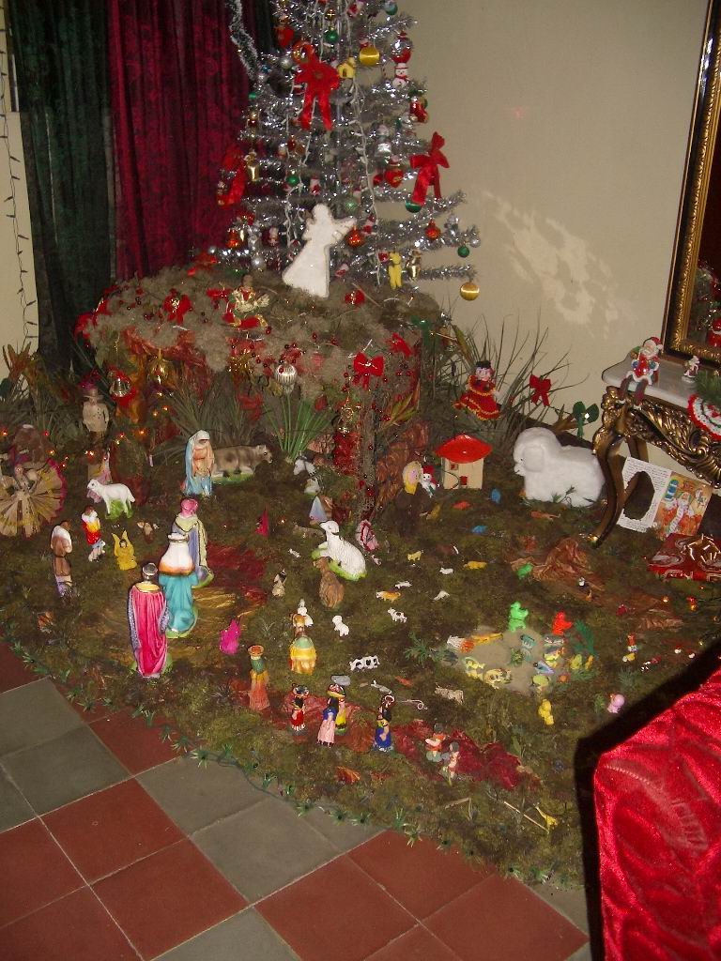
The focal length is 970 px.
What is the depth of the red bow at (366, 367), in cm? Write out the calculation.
Edges: (364, 353), (364, 386)
True size ≈ 11.7 cm
Size in pixels = 386 - 353 = 33 px
Depth = focal length × true size / size in pixels = 970 × 11.7 / 33 = 343.9 cm
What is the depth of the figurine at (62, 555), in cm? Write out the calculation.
Edges: (58, 524), (67, 595)
True size ≈ 21.8 cm
Size in pixels = √((67 - 58)² + (595 - 524)²) = 72 px
Depth = focal length × true size / size in pixels = 970 × 21.8 / 72 = 293.7 cm
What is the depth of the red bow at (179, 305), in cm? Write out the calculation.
Edges: (186, 295), (167, 320)
True size ≈ 11.9 cm
Size in pixels = √((186 - 167)² + (320 - 295)²) = 31 px
Depth = focal length × true size / size in pixels = 970 × 11.9 / 31 = 372.4 cm
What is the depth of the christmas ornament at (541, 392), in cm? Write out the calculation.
Edges: (543, 376), (544, 406)
True size ≈ 14.0 cm
Size in pixels = √((544 - 543)² + (406 - 376)²) = 30 px
Depth = focal length × true size / size in pixels = 970 × 14.0 / 30 = 452.7 cm
